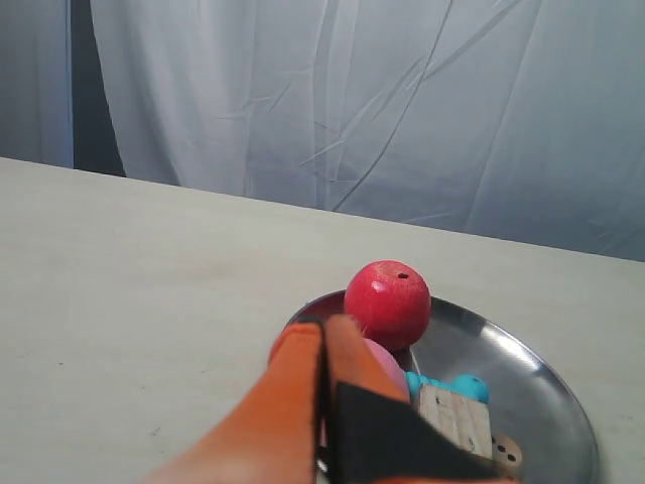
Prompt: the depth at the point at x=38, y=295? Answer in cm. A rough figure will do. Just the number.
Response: 44

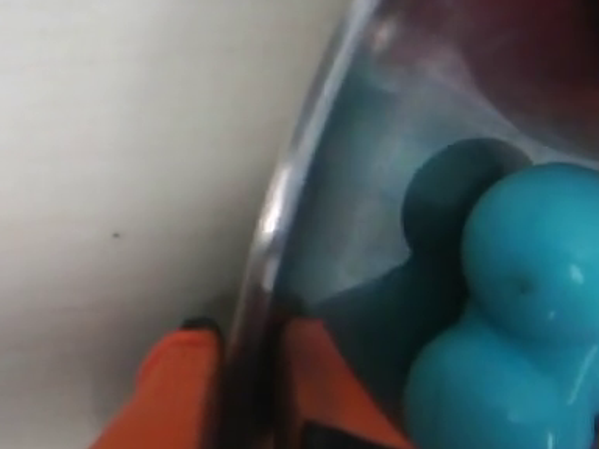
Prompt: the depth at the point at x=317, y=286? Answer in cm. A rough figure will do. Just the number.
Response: 12

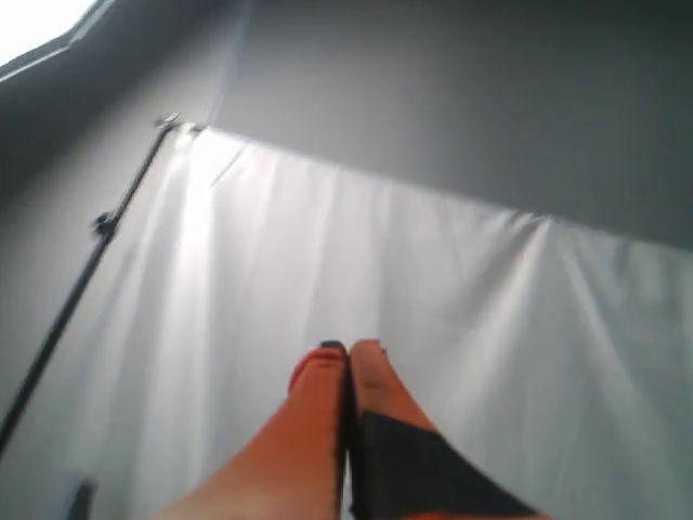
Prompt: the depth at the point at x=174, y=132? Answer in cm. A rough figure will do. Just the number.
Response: 63

